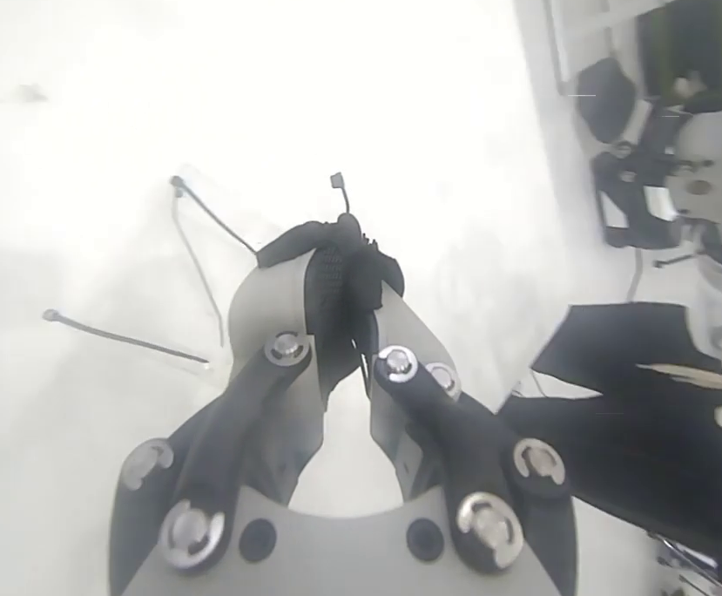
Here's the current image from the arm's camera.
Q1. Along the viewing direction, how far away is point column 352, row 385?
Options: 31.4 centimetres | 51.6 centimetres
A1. 31.4 centimetres

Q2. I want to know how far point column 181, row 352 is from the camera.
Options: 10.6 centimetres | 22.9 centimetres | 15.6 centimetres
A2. 22.9 centimetres

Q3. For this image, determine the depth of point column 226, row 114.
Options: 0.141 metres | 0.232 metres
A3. 0.232 metres

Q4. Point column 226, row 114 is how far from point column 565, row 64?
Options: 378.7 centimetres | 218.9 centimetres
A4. 218.9 centimetres

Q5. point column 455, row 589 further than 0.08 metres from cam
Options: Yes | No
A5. No

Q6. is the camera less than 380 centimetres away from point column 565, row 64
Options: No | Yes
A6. Yes

